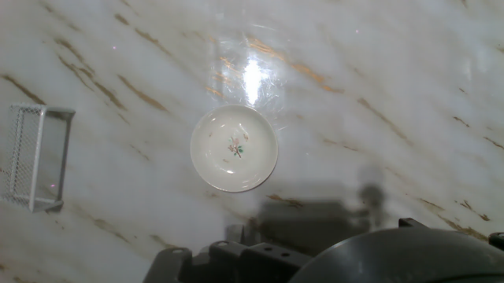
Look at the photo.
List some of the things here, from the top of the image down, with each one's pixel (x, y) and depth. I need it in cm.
1. white metal mesh basket: [38, 137], 36.7 cm
2. white floral plate: [234, 148], 42.7 cm

